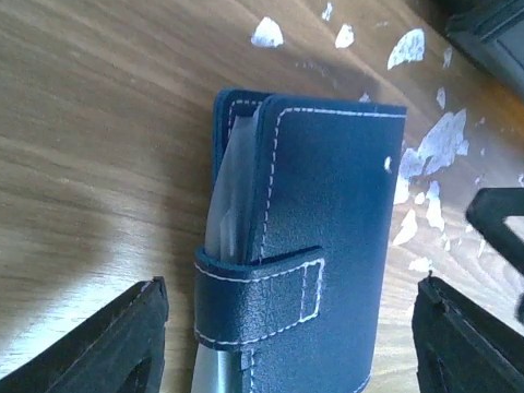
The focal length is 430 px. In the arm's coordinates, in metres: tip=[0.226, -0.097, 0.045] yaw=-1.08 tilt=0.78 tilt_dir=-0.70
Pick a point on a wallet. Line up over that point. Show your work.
Wallet: at (293, 310)
Where the gripper would land: (256, 286)
Offset right in the image ~ 0.013 m
Offset up in the image ~ -0.012 m
Image right, in the arm's axes = (cos(yaw), sin(yaw)) = (cos(-1.08), sin(-1.08)) = (0.471, -0.882)
Image up, in the arm's axes = (-sin(yaw), cos(yaw)) = (0.882, 0.471)
Move = offset right * image right + offset up * image up = 0.013 * (0.471, -0.882) + (-0.012) * (0.882, 0.471) = (-0.004, -0.017) m
New position = tip + move = (0.226, -0.097) + (-0.004, -0.017) = (0.222, -0.114) m
Length of the move = sqrt((-0.004)**2 + (-0.017)**2) = 0.017 m
Lined up to begin with (within 0.02 m)? 0.017 < 0.02, so yes
